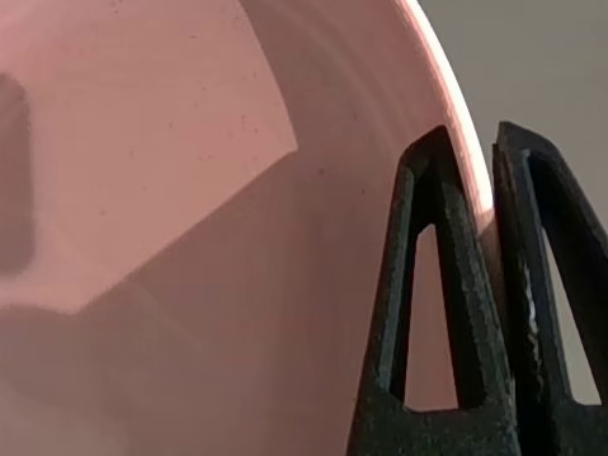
Is there a pink plate in this image?

yes

From the camera, how far is the spot at pixel x=74, y=380? Report lengths in metres. Answer in a sentence.

From the viewpoint of this photo, the spot at pixel x=74, y=380 is 0.225 metres away.

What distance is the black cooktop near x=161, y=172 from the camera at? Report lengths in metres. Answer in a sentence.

I can't see the black cooktop here.

